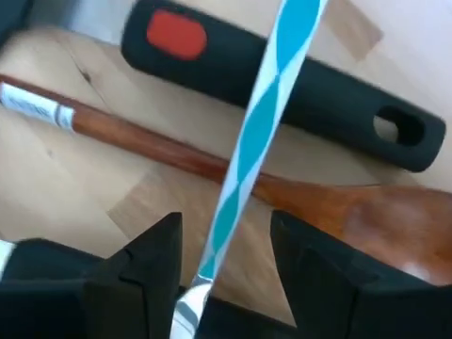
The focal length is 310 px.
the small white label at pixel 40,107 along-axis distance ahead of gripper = 31 millimetres.
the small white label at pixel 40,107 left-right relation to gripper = Left.
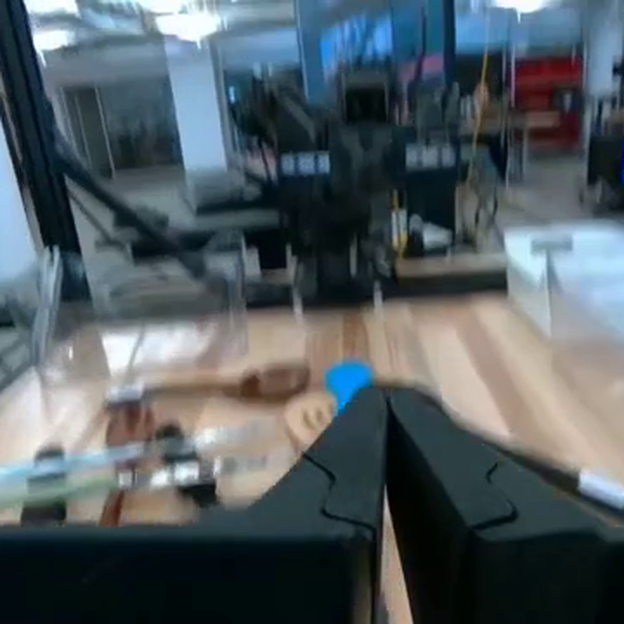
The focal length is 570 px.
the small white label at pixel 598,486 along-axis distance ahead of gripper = 202 millimetres.
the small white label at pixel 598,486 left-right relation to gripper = Right.
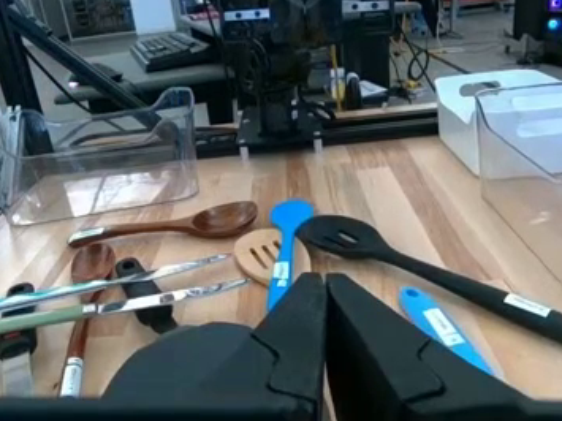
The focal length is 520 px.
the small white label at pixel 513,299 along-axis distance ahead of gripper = 220 millimetres.
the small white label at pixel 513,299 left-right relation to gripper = Right.
